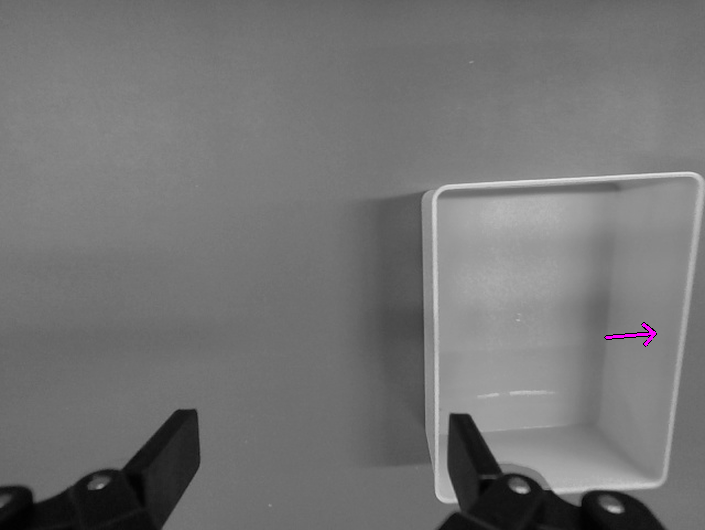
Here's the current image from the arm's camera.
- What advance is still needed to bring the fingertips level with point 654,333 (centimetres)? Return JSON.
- {"estimate_cm": 27.2}
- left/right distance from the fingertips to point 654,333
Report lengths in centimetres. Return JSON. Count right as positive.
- {"right_cm": 32.6}
